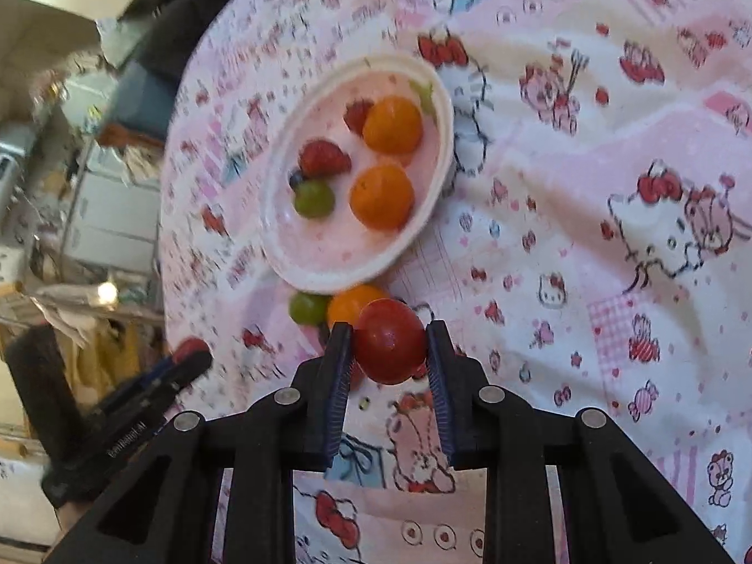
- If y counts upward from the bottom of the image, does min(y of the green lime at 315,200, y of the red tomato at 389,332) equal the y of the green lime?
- No.
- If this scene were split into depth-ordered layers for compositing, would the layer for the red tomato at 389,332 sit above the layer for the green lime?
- Yes.
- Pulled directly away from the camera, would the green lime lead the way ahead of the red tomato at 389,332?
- Yes.
